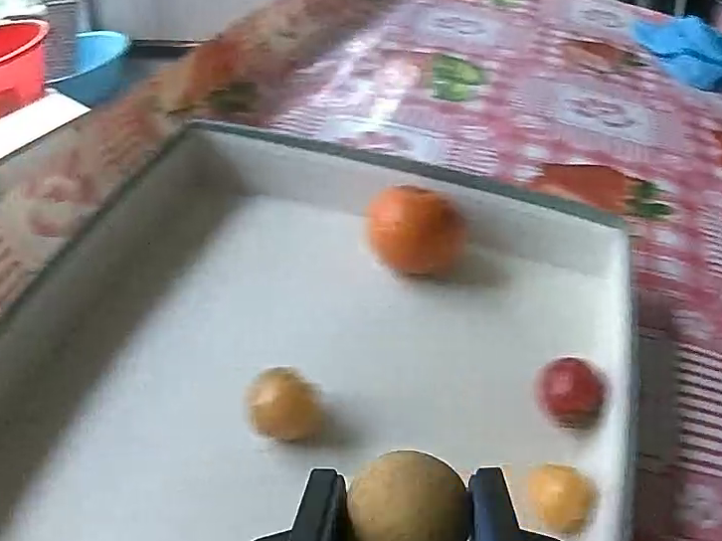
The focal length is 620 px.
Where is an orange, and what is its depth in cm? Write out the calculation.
Position in the image: (414, 226)
Endpoints: (367, 230), (465, 230)
Size in the image = 465 - 367 = 98 px
Physical size ≈ 4.0 cm
Distance from the camera = focal length · physical size / size in the image = 620 · 4.0 / 98 = 25.3 cm
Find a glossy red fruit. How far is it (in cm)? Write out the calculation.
Position in the image: (569, 387)
Endpoints: (545, 366), (595, 416)
Size in the image = √((595 - 545)² + (416 - 366)²) = 71 px
Physical size ≈ 2.4 cm
Distance from the camera = focal length · physical size / size in the image = 620 · 2.4 / 71 = 21.0 cm
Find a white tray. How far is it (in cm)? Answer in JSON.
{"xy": [89, 437], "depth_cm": 18.7}
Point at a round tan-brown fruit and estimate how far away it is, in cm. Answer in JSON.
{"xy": [409, 517], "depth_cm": 10.1}
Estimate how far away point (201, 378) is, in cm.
21.0
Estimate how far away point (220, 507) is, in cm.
17.7
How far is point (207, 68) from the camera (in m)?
0.330
